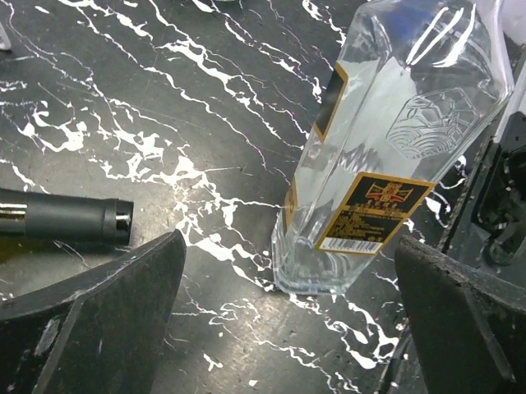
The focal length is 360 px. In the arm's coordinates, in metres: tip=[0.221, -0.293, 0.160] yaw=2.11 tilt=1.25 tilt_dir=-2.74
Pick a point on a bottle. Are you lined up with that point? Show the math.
Bottle: at (394, 139)
Spot straight below the gripper: (218, 282)
Offset right in the image ≈ 0.044 m
Offset up in the image ≈ 0.047 m
Image right, in the arm's axes = (cos(yaw), sin(yaw)) = (cos(2.11), sin(2.11)) = (-0.513, 0.858)
Image up, in the arm's axes = (-sin(yaw), cos(yaw)) = (-0.858, -0.513)
Move = offset right * image right + offset up * image up = 0.044 * (-0.513, 0.858) + 0.047 * (-0.858, -0.513) = (-0.063, 0.014) m
Goal = tip + move = (0.221, -0.293) + (-0.063, 0.014) = (0.158, -0.279) m
Distance to move = sqrt((-0.063)^2 + 0.014^2) = 0.065 m
Lined up (within 0.02 m)? 0.065 >= 0.02, so no
